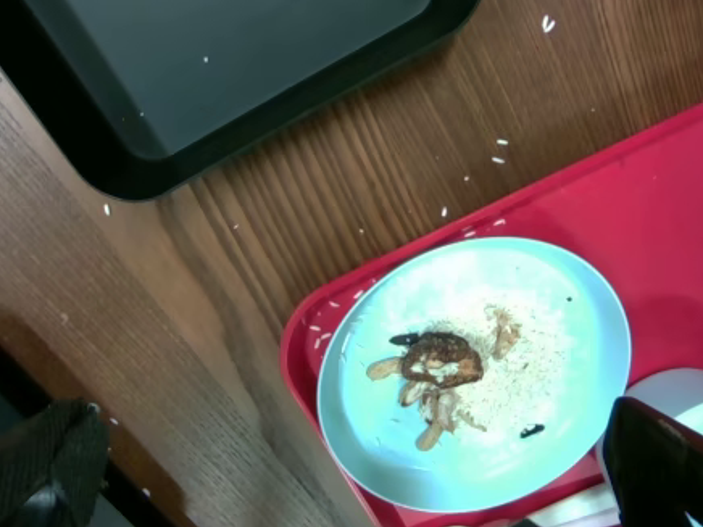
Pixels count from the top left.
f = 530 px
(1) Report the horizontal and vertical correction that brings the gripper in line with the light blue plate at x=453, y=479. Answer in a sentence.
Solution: Correction is 62 millimetres right and 213 millimetres down.
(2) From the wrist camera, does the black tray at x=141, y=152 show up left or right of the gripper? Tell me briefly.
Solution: Going by the photo, left.
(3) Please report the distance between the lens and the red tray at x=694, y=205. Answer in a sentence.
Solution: The camera is 302 millimetres from the red tray at x=694, y=205.
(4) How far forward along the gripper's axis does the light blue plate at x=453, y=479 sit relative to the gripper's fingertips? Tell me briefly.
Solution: Looks like 162 millimetres.
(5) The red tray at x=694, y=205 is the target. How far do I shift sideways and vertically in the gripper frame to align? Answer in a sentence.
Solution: To center the red tray at x=694, y=205 on the tool axis, the gripper moves 196 millimetres right and 43 millimetres down.
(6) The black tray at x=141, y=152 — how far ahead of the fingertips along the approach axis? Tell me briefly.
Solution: Estimated 174 millimetres.
